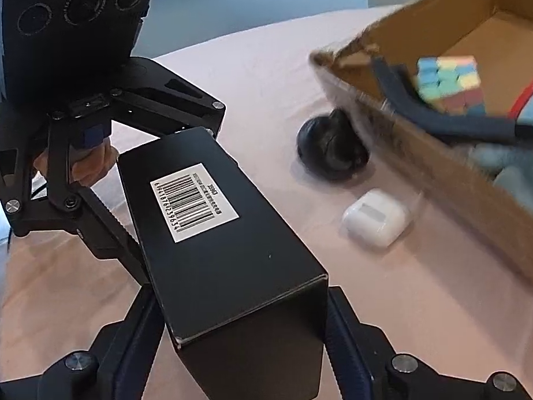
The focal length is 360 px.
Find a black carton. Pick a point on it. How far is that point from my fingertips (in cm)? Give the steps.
Where the fingertips would meet: at (236, 303), depth ≈ 12.9 cm
Black carton: at (241, 290), depth ≈ 8.9 cm
Ahead = object depth - fingertip depth = 8.9 - 12.9 = -4.0 cm
Right of the fingertips ≈ 0.1 cm
Down from the fingertips ≈ -1.5 cm
Distance = √(ahead² + right² + down²) = √((-4.0)² + 0.1² + (-1.5)²) = 4.3 cm
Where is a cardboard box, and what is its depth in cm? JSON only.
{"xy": [513, 19], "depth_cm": 32.4}
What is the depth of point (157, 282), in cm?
9.4
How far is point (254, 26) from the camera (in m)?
1.487
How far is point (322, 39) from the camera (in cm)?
62.1
